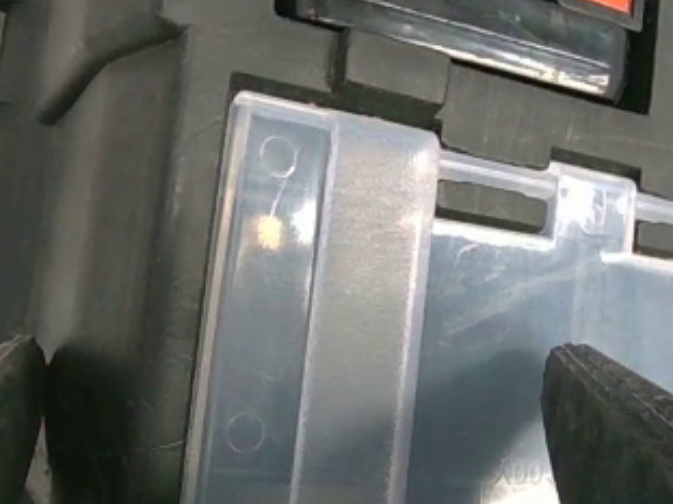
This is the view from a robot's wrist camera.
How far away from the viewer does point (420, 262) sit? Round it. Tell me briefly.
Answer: The camera sees point (420, 262) at a depth of 6 inches.
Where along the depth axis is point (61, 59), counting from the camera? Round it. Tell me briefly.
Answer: The range from the camera to point (61, 59) is 6 inches.
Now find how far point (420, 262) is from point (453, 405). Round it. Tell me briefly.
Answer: Point (453, 405) and point (420, 262) are 1 inch apart.
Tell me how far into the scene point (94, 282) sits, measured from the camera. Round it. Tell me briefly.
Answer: Point (94, 282) has a depth from the camera of 5 inches.
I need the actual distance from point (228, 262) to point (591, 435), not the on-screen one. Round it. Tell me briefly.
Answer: Point (591, 435) lies at a distance from point (228, 262) of about 2 inches.
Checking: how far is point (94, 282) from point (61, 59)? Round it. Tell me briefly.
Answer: Between point (94, 282) and point (61, 59), the distance is 2 inches.
